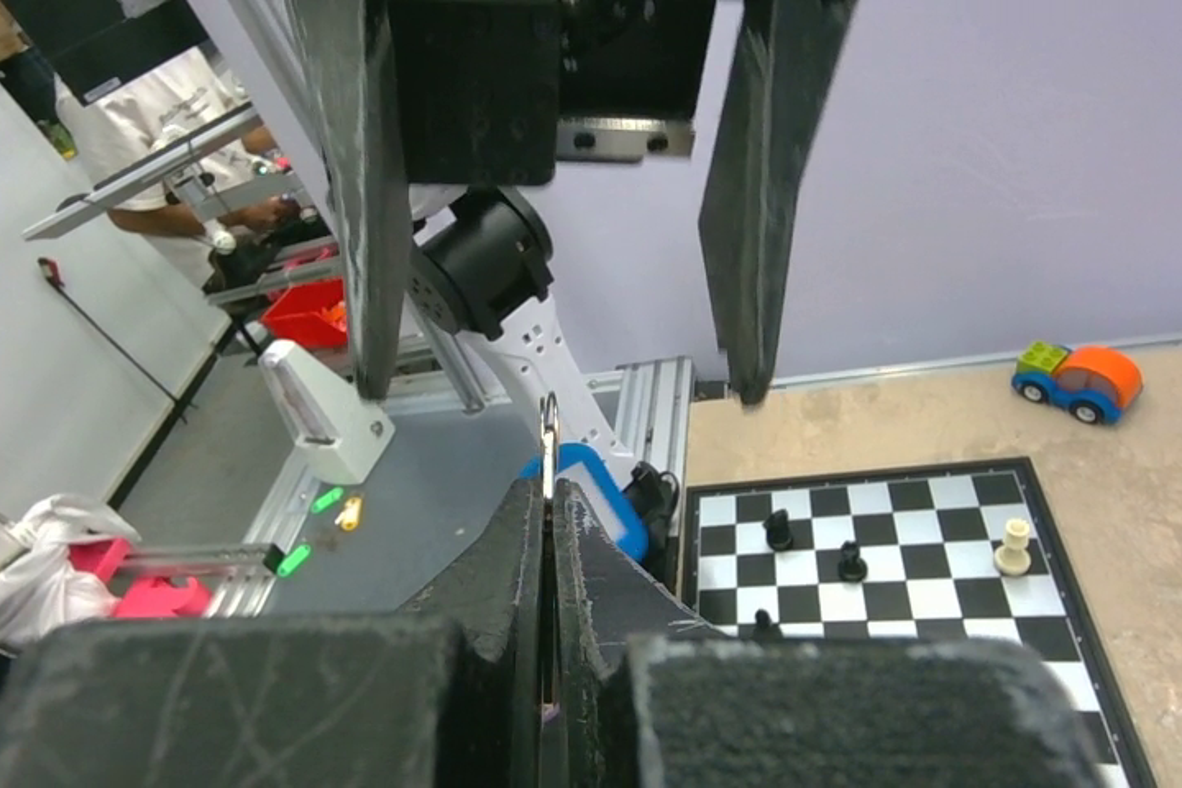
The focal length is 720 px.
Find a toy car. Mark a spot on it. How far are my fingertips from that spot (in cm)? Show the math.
Where the fingertips would meet: at (547, 530), depth: about 14.8 cm
Toy car: at (1087, 378), depth: about 65.8 cm
Ahead = object depth - fingertip depth = 65.8 - 14.8 = 51.0 cm
Right of the fingertips: about 49.8 cm
Down from the fingertips: about -5.0 cm
Total distance = sqrt(ahead^2 + right^2 + down^2) = sqrt(51.0^2 + 49.8^2 + (-5.0)^2) = 71.5 cm
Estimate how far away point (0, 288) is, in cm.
225.6
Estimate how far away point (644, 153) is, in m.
0.195
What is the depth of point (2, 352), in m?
2.241
